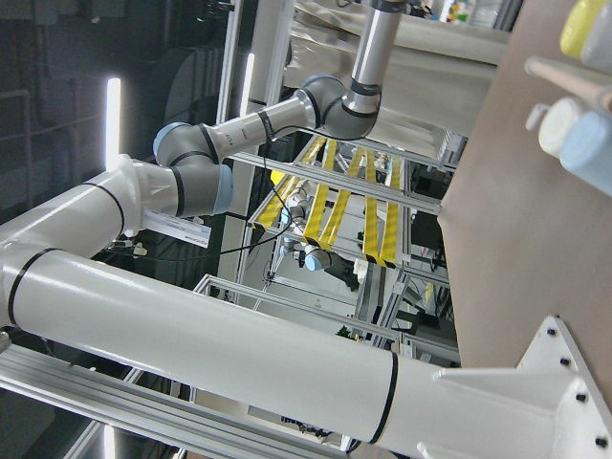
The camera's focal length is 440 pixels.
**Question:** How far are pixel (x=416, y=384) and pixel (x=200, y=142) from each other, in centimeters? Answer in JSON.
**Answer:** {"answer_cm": 70.7}

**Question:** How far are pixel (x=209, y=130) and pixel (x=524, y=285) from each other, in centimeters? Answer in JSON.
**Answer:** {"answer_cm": 73.8}

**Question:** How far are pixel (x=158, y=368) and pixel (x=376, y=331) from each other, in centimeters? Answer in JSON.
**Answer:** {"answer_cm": 152.5}

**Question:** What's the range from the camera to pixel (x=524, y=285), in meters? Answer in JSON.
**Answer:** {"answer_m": 0.774}

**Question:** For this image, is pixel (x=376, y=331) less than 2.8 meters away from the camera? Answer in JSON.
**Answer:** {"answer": true}

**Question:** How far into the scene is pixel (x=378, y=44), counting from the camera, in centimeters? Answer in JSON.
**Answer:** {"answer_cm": 92.2}

